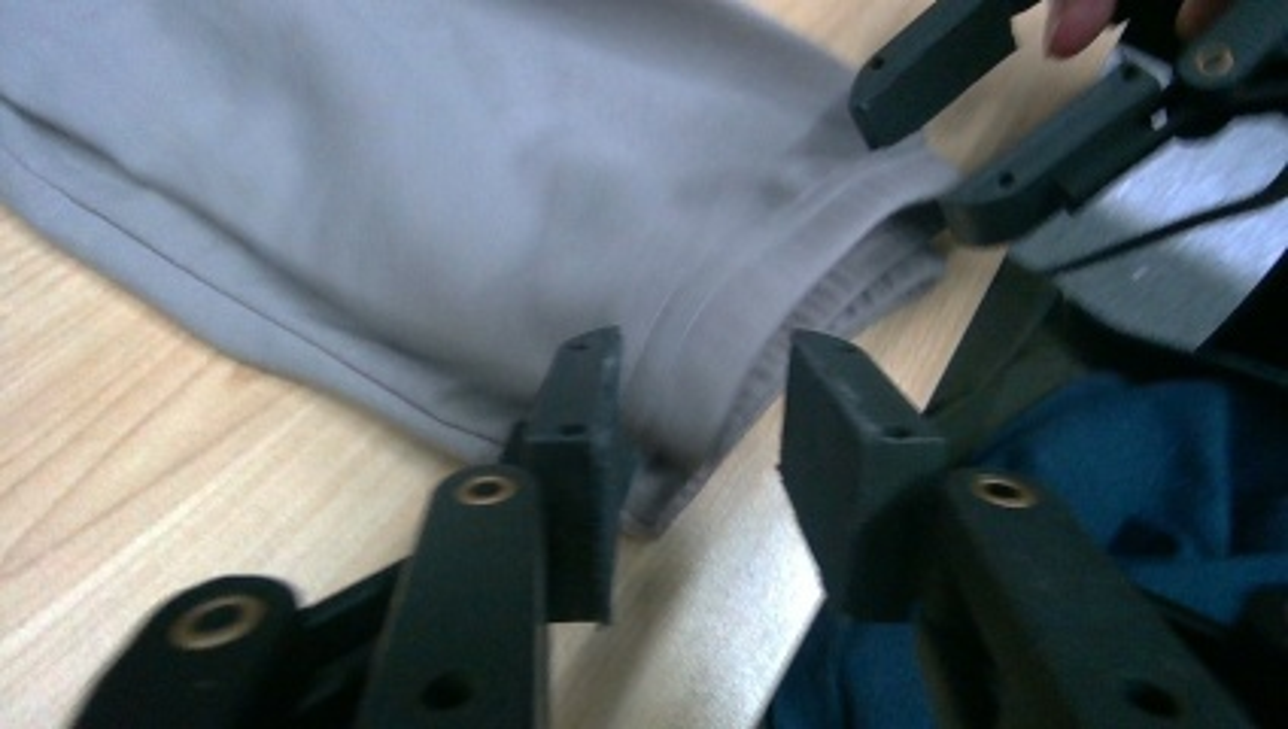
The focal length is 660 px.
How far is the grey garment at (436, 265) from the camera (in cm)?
15.8
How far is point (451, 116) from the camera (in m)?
0.181
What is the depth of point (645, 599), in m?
0.132
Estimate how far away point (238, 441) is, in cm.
13.8
